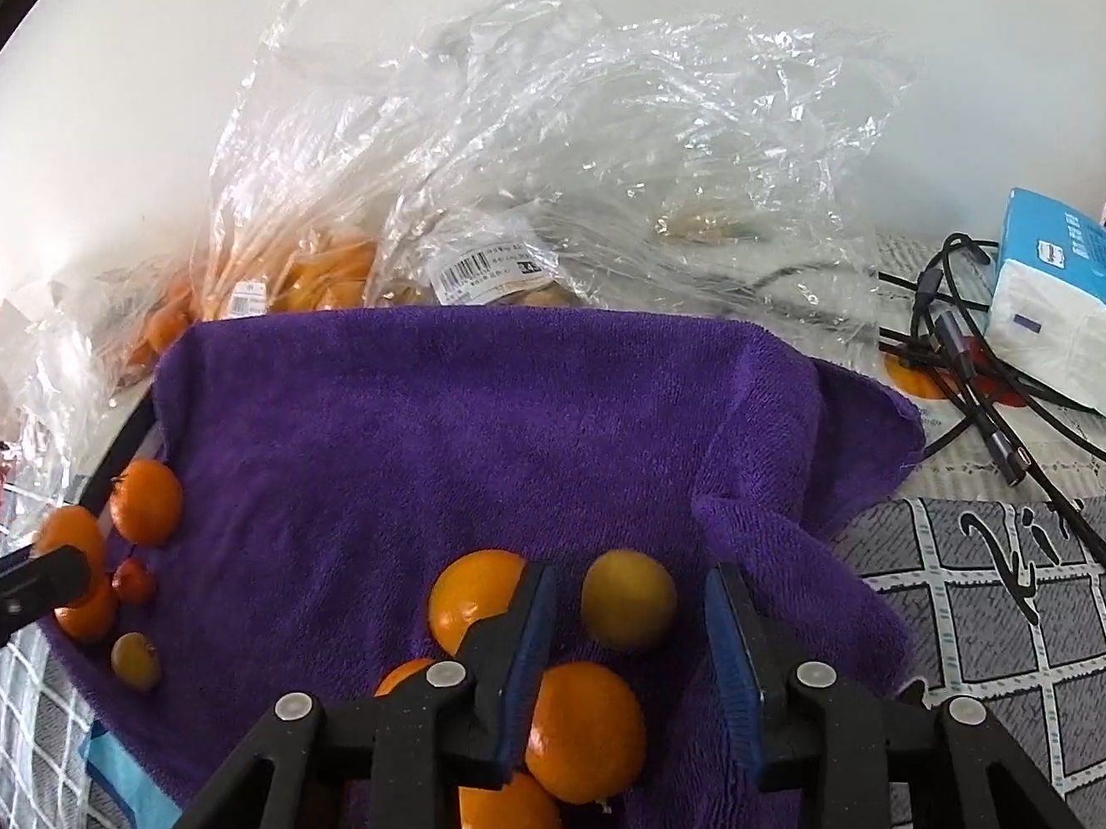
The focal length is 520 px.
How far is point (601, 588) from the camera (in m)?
0.130
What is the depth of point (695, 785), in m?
0.093
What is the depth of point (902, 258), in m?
0.272
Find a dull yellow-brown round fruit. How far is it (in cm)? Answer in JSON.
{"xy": [627, 587], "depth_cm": 12.9}
